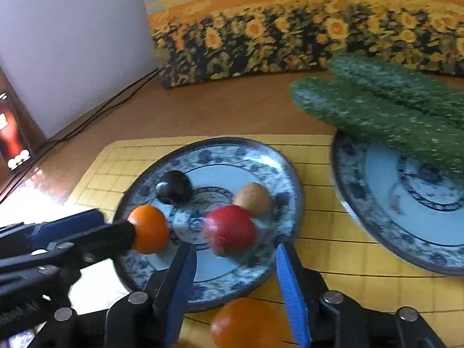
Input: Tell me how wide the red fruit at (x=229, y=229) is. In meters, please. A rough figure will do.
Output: roughly 0.03 m
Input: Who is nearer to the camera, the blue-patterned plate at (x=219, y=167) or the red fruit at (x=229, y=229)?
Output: Looks like the red fruit.
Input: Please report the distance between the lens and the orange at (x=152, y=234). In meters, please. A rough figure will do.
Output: I'd estimate 0.16 m.
